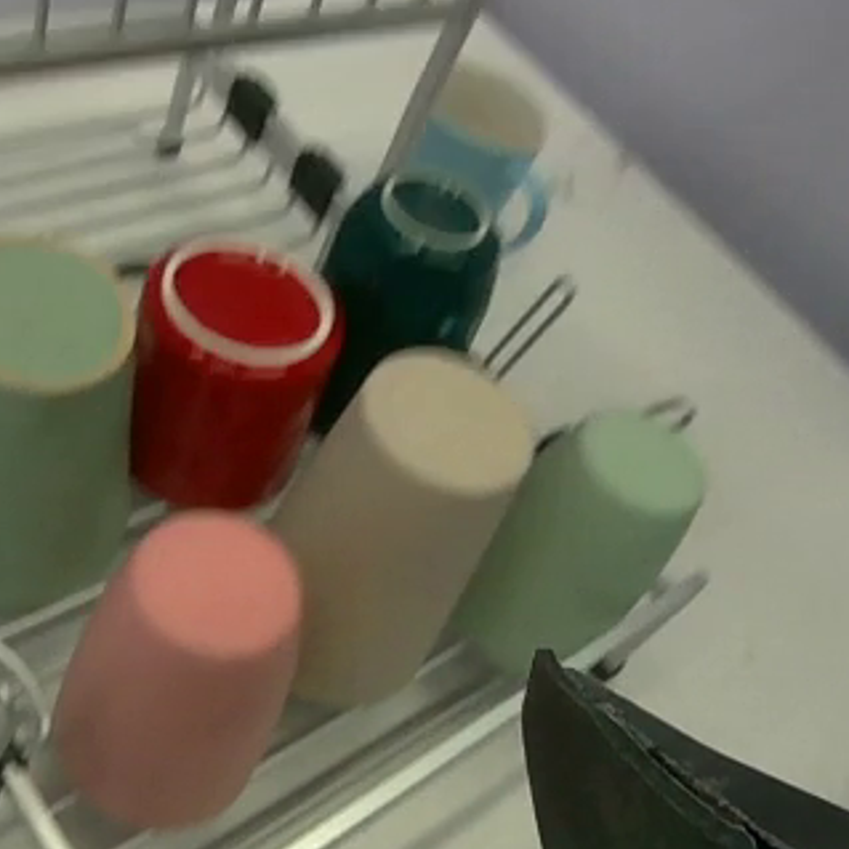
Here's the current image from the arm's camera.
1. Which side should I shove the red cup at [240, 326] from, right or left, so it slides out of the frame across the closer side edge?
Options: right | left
right
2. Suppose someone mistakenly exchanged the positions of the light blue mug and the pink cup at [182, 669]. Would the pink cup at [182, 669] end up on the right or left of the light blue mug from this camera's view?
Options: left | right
right
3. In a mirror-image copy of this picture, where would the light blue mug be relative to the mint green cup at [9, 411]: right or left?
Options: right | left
left
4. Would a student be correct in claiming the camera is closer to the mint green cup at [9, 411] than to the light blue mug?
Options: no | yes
yes
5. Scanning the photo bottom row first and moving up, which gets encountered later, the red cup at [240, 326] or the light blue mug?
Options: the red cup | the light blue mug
the light blue mug
